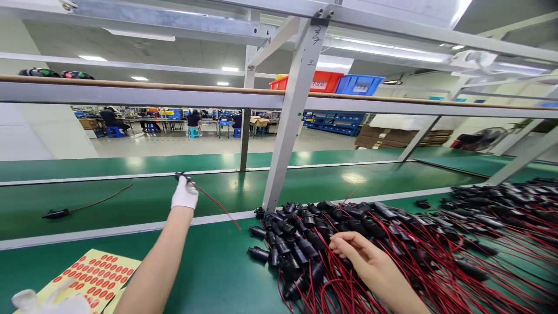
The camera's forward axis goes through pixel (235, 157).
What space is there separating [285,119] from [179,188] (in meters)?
0.395

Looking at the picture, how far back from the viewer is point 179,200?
1.230ft

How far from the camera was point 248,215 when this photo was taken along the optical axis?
1.701ft

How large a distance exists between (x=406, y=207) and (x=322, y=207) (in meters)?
0.567

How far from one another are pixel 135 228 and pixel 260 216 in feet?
1.453

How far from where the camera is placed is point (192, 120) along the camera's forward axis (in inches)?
168.90

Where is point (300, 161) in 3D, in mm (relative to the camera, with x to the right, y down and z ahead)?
(3053, 242, 6524)

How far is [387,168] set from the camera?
138.5cm

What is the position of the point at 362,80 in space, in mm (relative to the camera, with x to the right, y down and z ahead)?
(350, -284, 382)

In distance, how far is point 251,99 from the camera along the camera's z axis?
0.386 m

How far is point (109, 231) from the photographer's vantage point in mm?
445

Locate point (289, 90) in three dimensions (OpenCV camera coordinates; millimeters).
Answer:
(129, -214, 333)

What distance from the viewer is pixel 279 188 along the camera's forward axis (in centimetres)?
48.5

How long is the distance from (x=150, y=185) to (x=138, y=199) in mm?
111

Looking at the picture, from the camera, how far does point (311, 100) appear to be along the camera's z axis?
0.521 m

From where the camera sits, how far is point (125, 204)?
0.677 metres
